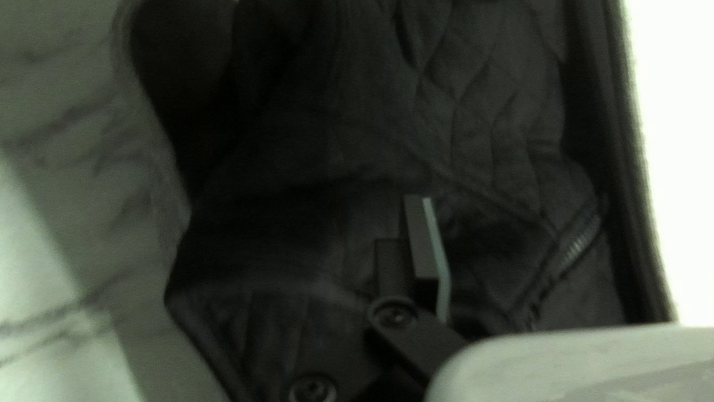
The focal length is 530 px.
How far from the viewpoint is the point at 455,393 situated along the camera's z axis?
0.230 ft

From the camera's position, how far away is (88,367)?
274 mm

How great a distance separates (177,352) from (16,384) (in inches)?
3.08

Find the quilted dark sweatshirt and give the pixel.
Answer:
(481,71)

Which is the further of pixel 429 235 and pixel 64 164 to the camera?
pixel 64 164

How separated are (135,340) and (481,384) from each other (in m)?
0.256

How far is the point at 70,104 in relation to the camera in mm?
263

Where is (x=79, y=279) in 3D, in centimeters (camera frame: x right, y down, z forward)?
(-14.3, 4.1, 26.9)

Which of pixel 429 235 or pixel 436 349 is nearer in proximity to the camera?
pixel 436 349

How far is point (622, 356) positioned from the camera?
73 mm

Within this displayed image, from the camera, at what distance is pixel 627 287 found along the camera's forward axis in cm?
25.9

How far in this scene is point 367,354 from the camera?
0.098 m

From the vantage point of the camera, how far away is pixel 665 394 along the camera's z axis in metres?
0.067

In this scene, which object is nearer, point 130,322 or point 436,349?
point 436,349

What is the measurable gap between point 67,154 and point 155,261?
2.71 inches

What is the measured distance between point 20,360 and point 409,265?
0.244 m

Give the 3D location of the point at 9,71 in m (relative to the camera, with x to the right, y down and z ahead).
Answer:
(-0.167, -0.062, 0.253)

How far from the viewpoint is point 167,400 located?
0.950ft
